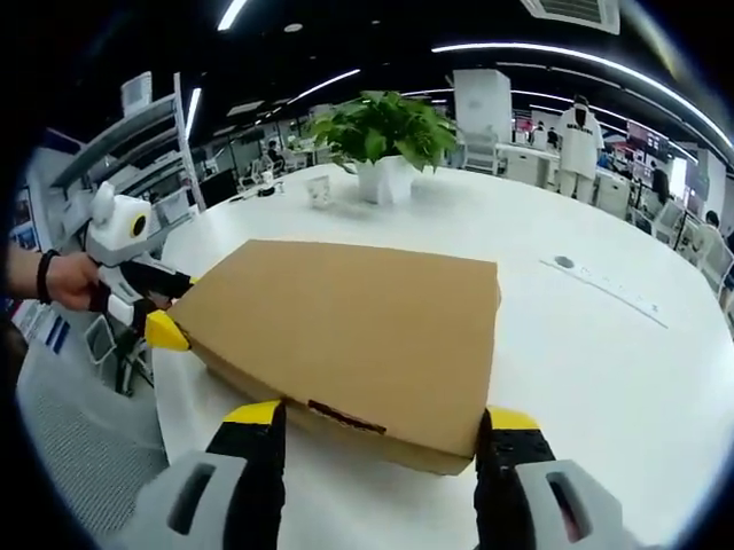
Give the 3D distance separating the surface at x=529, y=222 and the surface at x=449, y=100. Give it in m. Around 5.692 meters
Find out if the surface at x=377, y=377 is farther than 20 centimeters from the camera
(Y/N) N
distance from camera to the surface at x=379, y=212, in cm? Around 55.3 centimeters
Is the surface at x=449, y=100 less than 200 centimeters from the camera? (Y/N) N
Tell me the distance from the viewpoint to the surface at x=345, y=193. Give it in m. Around 0.741 meters
